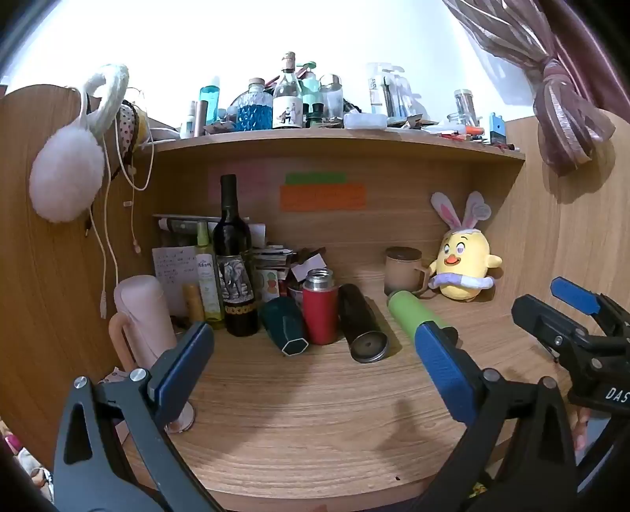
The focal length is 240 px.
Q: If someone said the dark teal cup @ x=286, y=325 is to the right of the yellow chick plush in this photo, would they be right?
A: No
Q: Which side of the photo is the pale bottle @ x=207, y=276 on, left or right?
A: Left
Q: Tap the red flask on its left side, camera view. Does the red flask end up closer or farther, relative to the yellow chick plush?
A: Closer
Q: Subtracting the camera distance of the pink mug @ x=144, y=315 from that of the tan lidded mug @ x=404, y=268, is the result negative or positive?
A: Positive
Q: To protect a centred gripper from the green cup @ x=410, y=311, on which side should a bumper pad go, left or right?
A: Right
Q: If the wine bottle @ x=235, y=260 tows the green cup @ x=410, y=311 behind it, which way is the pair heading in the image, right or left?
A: Left
